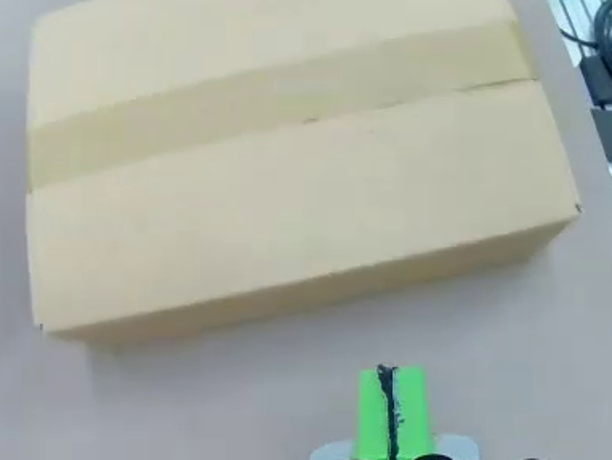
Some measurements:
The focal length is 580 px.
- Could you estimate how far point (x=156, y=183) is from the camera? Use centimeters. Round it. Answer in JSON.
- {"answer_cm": 36}
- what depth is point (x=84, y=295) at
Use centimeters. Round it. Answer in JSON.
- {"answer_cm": 35}
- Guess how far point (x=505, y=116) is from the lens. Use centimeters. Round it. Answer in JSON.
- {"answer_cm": 35}
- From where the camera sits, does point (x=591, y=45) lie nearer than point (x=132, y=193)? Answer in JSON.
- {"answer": false}
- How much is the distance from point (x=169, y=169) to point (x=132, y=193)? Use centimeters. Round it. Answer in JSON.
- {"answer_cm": 3}
